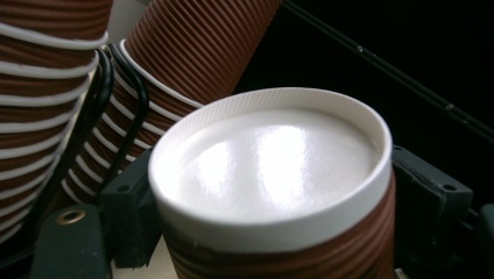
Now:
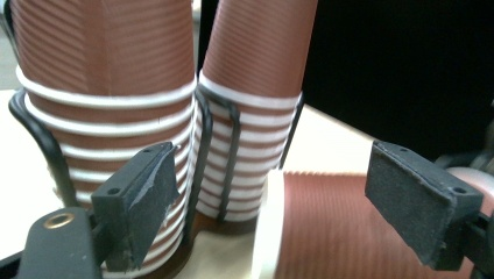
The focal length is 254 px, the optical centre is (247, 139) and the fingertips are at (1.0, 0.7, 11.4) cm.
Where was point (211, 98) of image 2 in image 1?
[122, 71]
